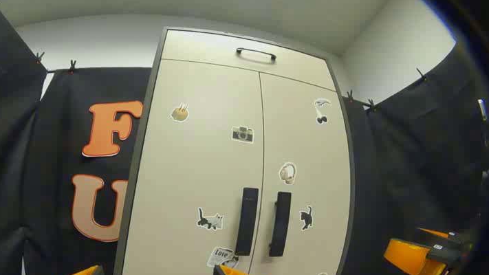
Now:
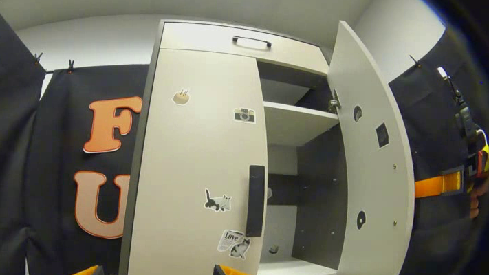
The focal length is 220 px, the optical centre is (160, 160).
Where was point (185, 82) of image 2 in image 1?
[185, 97]
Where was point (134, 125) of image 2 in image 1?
[133, 130]
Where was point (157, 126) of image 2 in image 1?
[154, 143]
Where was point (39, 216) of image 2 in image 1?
[36, 217]
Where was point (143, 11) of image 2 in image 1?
[146, 11]
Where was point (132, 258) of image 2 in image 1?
[126, 264]
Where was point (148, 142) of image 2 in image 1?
[144, 156]
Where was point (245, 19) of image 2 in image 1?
[250, 23]
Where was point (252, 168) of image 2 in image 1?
[246, 190]
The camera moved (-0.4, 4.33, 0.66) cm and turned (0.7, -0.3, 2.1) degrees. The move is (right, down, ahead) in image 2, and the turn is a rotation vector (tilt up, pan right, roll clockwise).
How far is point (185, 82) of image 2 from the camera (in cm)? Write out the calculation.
Match in image 1: (185, 97)
Lens distortion: too large to triangulate
Depth by eye: about 46.9 cm
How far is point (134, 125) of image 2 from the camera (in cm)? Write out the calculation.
Match in image 1: (133, 130)
Lens distortion: too large to triangulate
Depth by eye: about 104.3 cm
